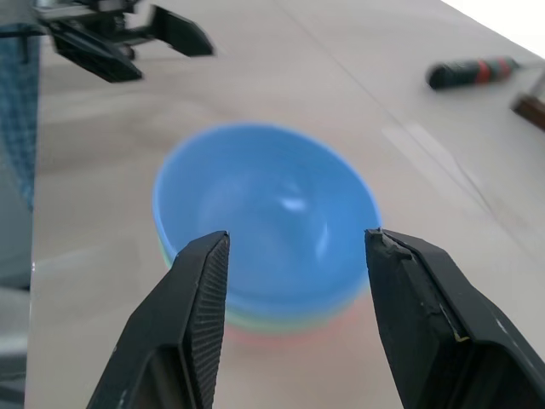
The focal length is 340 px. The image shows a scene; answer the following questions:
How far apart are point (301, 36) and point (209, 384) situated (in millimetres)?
551

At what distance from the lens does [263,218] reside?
260 millimetres

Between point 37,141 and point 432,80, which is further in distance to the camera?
point 432,80

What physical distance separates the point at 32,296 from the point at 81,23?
0.205 m

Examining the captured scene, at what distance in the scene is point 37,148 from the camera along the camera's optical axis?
306 millimetres

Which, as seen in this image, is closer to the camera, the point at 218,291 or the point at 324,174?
the point at 218,291

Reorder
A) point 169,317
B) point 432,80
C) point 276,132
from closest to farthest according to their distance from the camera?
1. point 169,317
2. point 276,132
3. point 432,80

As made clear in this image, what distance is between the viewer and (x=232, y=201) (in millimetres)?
251

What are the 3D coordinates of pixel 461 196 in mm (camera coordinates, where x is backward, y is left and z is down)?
(-336, -194, -8)

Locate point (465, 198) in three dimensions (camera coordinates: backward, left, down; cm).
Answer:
(-33.6, -19.9, -0.6)

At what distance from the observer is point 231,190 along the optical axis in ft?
0.817

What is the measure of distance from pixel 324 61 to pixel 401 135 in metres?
0.171

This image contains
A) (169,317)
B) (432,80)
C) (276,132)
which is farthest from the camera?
(432,80)

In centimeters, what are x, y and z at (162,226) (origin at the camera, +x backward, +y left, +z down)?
(-18.2, 5.7, 1.2)

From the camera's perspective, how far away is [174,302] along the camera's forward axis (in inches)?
2.56

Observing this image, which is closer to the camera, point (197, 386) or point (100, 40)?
point (197, 386)

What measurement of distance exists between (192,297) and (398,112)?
1.376 feet

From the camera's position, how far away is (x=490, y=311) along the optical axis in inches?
2.39

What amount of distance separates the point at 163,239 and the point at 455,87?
18.53 inches

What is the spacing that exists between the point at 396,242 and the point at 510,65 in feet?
1.780

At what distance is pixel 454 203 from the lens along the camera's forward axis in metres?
0.329

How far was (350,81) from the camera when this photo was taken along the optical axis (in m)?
0.455

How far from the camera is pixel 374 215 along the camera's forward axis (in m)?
0.210
